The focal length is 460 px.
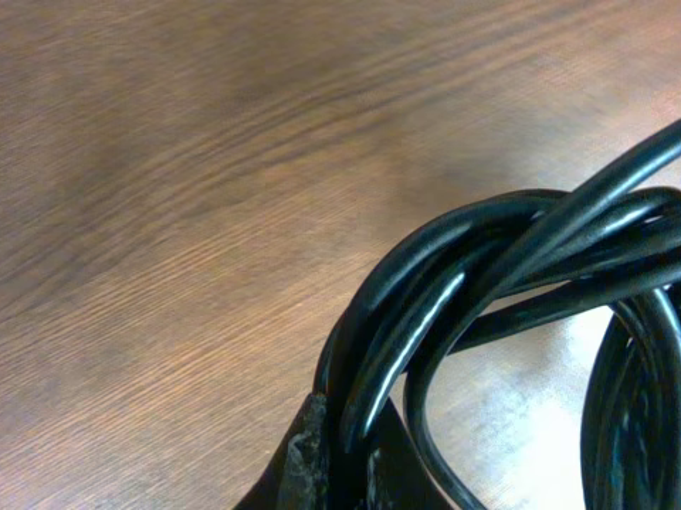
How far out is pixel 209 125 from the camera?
24.7 centimetres

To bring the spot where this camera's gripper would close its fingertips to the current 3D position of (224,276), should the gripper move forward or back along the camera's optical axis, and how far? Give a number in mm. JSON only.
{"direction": "forward", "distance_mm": 155}

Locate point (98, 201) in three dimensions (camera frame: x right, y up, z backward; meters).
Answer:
(-0.122, 0.027, -0.236)

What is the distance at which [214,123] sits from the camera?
248 millimetres

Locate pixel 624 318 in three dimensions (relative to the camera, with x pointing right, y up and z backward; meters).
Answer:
(0.068, -0.015, -0.106)

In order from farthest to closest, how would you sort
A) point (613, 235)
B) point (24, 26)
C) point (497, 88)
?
1. point (497, 88)
2. point (24, 26)
3. point (613, 235)

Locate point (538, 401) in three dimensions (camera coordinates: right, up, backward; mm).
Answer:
(130, -96, -296)

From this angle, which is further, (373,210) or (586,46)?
(586,46)

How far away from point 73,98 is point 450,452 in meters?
0.288

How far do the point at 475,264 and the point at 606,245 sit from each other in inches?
1.06

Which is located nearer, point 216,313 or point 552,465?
point 216,313

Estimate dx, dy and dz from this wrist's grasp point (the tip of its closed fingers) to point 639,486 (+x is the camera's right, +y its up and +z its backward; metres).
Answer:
(0.072, -0.024, -0.015)

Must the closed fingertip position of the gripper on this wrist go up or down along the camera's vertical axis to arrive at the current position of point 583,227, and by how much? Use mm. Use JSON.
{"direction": "up", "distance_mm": 39}

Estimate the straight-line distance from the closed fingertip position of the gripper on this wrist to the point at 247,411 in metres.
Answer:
0.175

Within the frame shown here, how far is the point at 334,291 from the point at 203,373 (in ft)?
0.272

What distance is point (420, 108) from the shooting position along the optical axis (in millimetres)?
274

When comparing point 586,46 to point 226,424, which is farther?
point 586,46

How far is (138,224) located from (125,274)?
0.026 m

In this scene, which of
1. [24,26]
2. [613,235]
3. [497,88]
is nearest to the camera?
[613,235]

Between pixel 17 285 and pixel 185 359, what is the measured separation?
87 mm

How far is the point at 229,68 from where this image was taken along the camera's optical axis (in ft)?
0.818

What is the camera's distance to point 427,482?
0.061 meters

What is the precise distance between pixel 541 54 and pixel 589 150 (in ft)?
0.234

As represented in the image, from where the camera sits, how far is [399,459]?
67 mm

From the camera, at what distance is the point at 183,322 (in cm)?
24.5

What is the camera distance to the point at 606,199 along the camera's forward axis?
0.274 ft

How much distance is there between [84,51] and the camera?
23.4 cm
